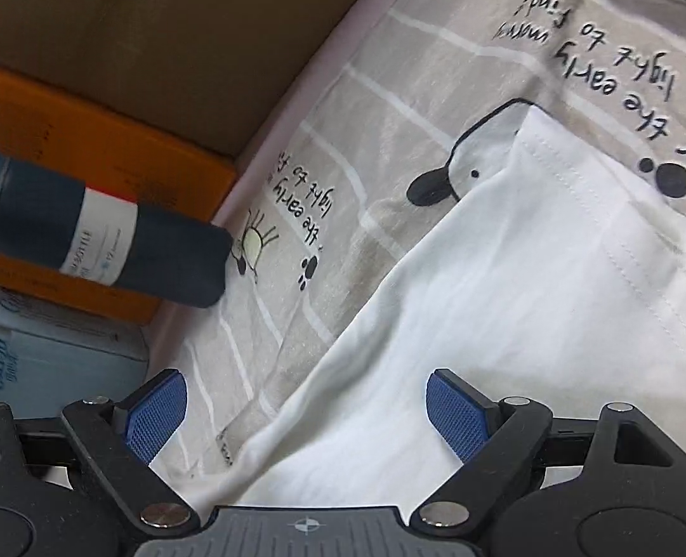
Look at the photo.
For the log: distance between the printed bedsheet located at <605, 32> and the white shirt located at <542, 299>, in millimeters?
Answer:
The straight-line distance between the printed bedsheet located at <605, 32> and the white shirt located at <542, 299> is 109 millimeters.
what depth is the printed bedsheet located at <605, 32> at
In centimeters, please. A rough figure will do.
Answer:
Along the camera's viewing axis, the printed bedsheet located at <605, 32> is 15 centimeters out.
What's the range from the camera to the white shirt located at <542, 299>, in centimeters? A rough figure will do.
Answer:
From the lens, the white shirt located at <542, 299> is about 14 centimeters away.
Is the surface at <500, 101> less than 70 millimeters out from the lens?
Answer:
No
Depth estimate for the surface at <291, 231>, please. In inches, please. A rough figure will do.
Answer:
The surface at <291, 231> is at a depth of 11 inches.
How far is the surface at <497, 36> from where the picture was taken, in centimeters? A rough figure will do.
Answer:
The surface at <497, 36> lies at roughly 19 centimeters from the camera.
